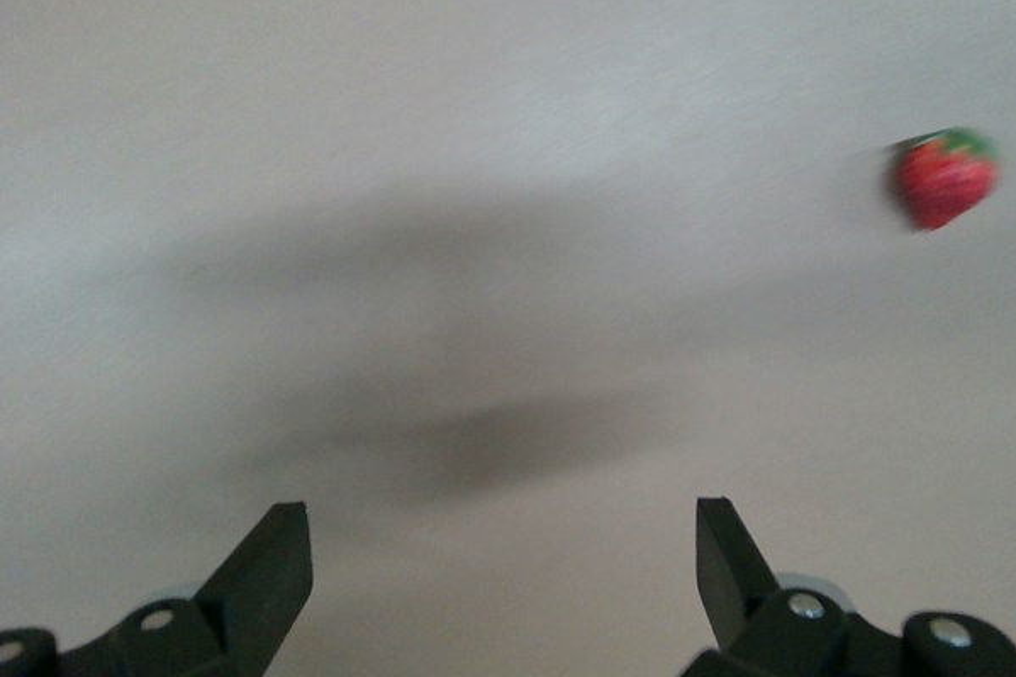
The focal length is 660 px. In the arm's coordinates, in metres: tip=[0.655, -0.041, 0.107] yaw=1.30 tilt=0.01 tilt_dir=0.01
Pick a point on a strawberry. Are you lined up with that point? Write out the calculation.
Strawberry: pixel (947, 172)
Spot straight below the gripper: (517, 383)
Gap right in the image ~ 0.165 m
Gap up in the image ~ 0.083 m
Image right, in the arm's axes = (cos(yaw), sin(yaw)) = (cos(1.30), sin(1.30)) = (0.267, 0.964)
Image up, in the arm's axes = (-sin(yaw), cos(yaw)) = (-0.964, 0.267)
Move = gap right * image right + gap up * image up = 0.165 * (0.267, 0.964) + 0.083 * (-0.964, 0.267) = (-0.036, 0.181) m
Goal = tip + move = (0.655, -0.041) + (-0.036, 0.181) = (0.619, 0.140) m
Length of the move = sqrt((-0.036)**2 + 0.181**2) = 0.185 m
Lined up (within 0.02 m)? 0.185 >= 0.02, so no
